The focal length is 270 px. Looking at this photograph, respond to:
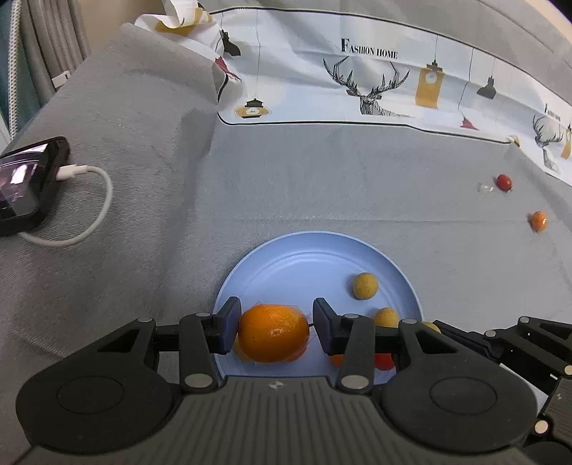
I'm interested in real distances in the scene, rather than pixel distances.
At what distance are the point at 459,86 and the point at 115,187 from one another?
676 millimetres

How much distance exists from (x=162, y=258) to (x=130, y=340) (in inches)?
5.92

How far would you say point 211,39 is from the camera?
1.126ft

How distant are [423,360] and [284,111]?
1.531 feet

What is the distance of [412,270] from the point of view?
0.284 meters

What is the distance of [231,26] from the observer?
36.5 cm

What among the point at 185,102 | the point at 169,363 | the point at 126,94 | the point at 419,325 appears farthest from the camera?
the point at 185,102

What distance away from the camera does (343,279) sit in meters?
0.264

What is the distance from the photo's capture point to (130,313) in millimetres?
174

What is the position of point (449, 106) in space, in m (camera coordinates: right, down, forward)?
(0.403, -0.313, 0.475)

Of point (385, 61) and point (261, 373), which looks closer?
point (261, 373)

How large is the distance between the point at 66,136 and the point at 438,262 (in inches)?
16.32

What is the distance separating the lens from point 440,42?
366 millimetres

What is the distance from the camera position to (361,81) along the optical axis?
46.4 centimetres

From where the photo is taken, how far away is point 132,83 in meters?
0.214

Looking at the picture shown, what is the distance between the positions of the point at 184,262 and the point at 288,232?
0.394ft

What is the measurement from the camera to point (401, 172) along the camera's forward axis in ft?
1.220

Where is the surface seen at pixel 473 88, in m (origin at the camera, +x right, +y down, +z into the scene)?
(0.457, -0.353, 0.423)

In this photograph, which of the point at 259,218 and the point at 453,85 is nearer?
the point at 259,218

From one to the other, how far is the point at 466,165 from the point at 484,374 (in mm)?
480

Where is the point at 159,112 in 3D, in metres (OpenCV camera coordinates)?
(-0.123, -0.130, 0.232)

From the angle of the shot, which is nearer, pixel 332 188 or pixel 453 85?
pixel 332 188

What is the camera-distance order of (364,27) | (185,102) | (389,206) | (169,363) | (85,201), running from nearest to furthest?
1. (85,201)
2. (169,363)
3. (185,102)
4. (389,206)
5. (364,27)
